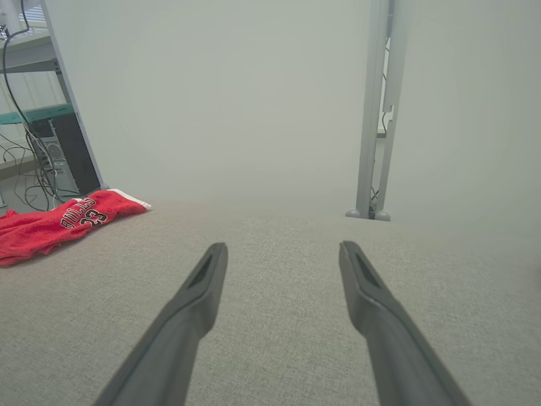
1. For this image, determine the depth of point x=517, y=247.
33.2 cm.
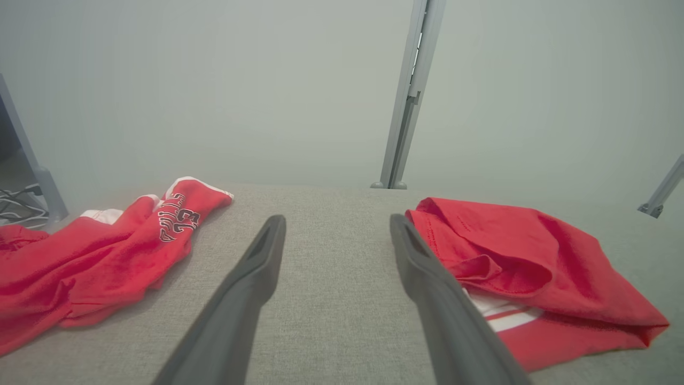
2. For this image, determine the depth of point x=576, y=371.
20.0 cm.
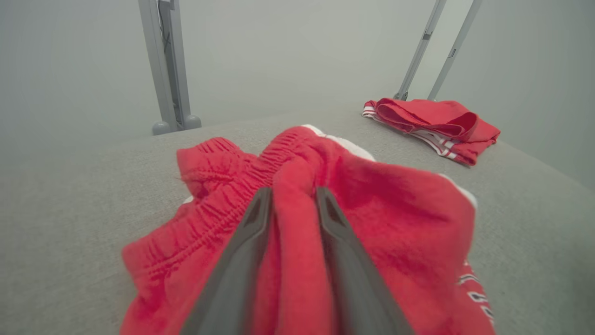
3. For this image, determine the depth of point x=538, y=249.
20.8 cm.
